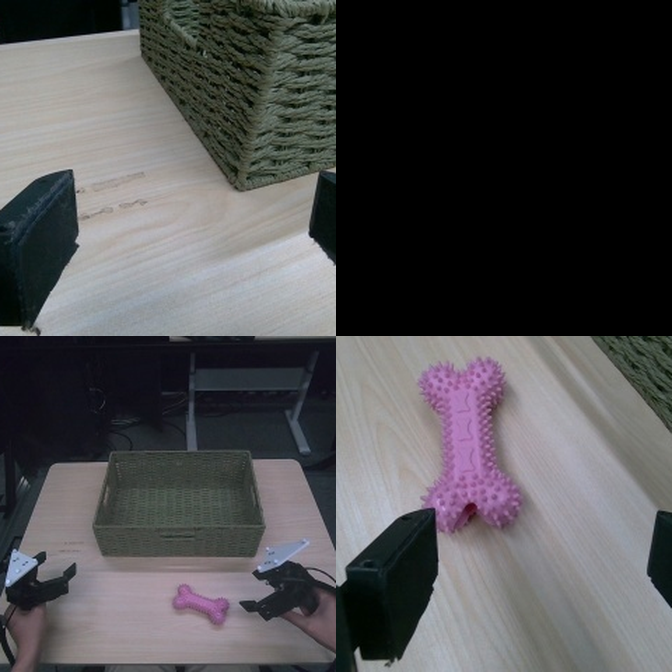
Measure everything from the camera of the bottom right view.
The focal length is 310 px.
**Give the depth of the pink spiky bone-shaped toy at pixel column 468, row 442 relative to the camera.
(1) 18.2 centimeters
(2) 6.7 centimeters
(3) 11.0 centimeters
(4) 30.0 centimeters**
1

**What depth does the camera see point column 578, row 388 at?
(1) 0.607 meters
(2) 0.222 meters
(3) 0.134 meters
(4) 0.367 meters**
2

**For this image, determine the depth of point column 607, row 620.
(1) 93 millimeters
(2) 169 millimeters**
2

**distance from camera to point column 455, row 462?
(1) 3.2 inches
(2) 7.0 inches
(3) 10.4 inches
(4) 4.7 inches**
2

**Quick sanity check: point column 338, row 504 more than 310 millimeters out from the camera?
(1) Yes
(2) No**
2

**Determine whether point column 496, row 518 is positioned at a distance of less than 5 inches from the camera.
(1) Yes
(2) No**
2

